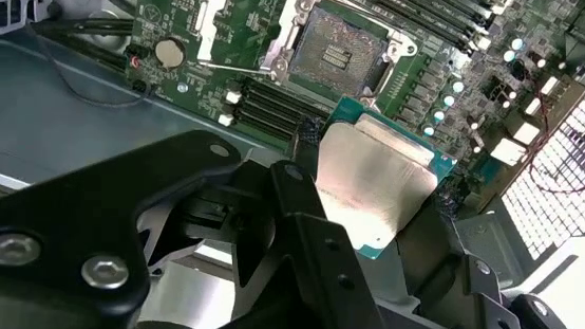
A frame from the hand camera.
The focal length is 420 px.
### How much is the width of the square chip near column 339, row 55?
(1) 2.3 inches
(2) 1.4 inches
(1)

### How far is the square chip near column 339, row 55 from where the picture was taken?
(1) 8.4 inches
(2) 12.2 inches
(3) 17.7 inches
(4) 25.6 inches
(2)

